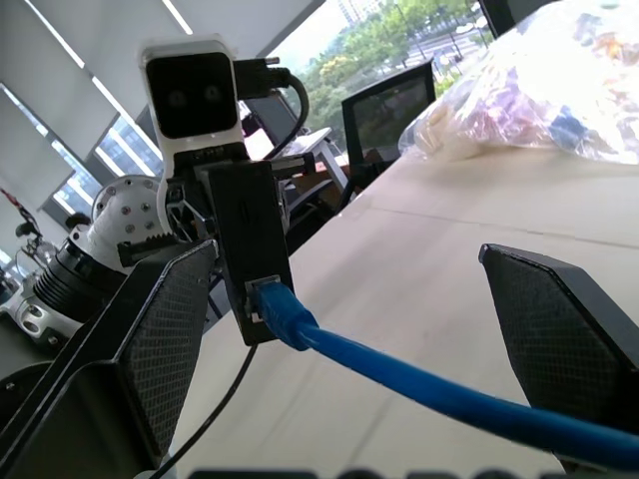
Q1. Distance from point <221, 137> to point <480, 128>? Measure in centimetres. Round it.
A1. roughly 41 centimetres

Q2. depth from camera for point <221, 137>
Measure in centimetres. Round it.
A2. 21 centimetres or so.

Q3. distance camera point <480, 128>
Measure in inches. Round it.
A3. That's 20 inches.

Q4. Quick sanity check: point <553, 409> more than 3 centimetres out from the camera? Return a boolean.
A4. true

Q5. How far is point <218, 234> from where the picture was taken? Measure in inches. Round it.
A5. About 6 inches from the camera.

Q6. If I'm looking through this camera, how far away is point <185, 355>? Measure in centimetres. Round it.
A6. Roughly 8 centimetres.

